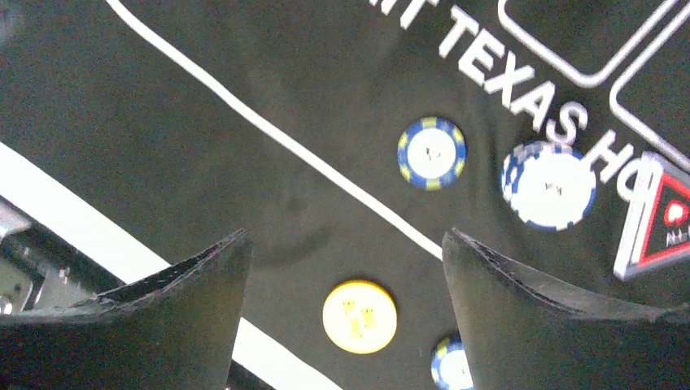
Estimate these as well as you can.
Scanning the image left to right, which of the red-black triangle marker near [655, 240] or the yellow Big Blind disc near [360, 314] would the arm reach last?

the red-black triangle marker

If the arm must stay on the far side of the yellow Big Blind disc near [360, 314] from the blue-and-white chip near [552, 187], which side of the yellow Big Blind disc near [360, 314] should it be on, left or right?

left

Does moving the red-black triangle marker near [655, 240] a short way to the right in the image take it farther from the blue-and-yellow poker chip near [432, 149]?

yes

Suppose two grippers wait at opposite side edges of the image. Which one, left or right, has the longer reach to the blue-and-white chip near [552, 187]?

left

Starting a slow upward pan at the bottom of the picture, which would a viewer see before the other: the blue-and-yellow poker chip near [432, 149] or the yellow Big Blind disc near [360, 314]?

the yellow Big Blind disc

